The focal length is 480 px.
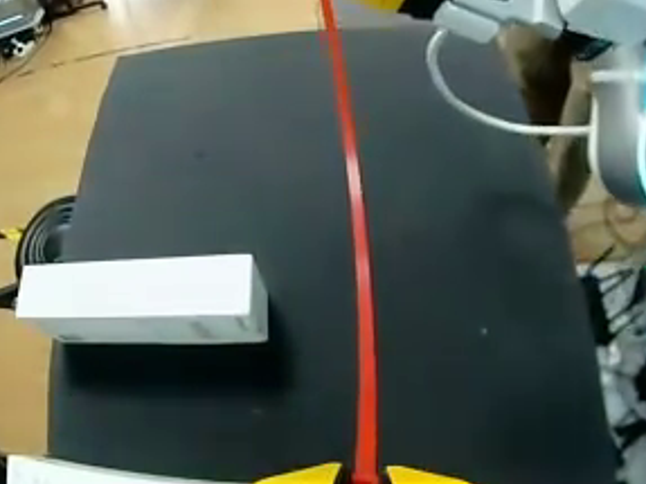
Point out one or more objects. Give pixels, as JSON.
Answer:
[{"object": "thin red tape", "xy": [354, 226]}]

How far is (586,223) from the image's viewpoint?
1.445 metres

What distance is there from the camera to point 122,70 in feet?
2.509

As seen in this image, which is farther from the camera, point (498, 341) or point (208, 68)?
point (208, 68)

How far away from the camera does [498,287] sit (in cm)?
55.8

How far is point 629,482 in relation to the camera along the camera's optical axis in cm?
97.9

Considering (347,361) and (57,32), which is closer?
(347,361)

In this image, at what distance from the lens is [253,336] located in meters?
0.514

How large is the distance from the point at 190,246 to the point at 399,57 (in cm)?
45.1

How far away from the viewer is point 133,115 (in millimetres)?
710

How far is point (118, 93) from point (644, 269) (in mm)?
1276

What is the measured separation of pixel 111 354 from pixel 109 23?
2.146 m

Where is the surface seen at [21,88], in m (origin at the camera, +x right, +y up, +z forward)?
(-1.494, 0.757, 1.916)

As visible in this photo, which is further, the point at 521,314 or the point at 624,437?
the point at 624,437

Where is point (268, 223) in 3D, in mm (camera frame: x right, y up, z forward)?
(-69, 23, 609)

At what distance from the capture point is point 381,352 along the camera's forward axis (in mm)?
528

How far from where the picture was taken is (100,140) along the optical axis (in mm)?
692

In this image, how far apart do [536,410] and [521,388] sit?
0.034m
